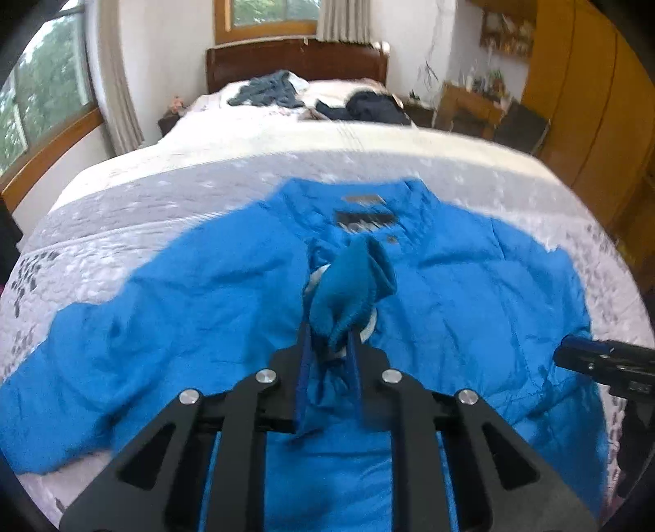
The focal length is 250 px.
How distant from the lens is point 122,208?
288 millimetres

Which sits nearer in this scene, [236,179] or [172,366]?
[172,366]

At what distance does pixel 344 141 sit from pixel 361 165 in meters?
0.095

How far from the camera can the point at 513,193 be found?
386 millimetres

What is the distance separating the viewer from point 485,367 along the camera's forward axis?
15.7cm

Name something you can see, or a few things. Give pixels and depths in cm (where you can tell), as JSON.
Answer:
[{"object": "wooden headboard", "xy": [295, 61], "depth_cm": 175.6}, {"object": "wooden wardrobe", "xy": [593, 102]}, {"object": "bright blue padded jacket", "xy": [470, 295], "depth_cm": 20.5}]

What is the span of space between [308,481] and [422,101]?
2.856m

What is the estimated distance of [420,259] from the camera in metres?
0.228

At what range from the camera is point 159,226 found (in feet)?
0.860

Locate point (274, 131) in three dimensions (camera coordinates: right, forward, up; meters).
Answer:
(-0.111, 0.445, 0.285)

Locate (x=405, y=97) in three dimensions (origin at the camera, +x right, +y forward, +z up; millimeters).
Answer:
(766, 2001, 1750)

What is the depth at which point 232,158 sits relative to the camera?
1.201 feet

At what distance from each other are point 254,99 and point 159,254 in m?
1.866

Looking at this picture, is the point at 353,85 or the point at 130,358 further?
the point at 353,85

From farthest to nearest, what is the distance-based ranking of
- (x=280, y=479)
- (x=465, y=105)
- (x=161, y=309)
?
1. (x=465, y=105)
2. (x=161, y=309)
3. (x=280, y=479)

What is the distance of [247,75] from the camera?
182.6cm

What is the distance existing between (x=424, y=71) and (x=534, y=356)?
9.664ft

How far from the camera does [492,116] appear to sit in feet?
4.647
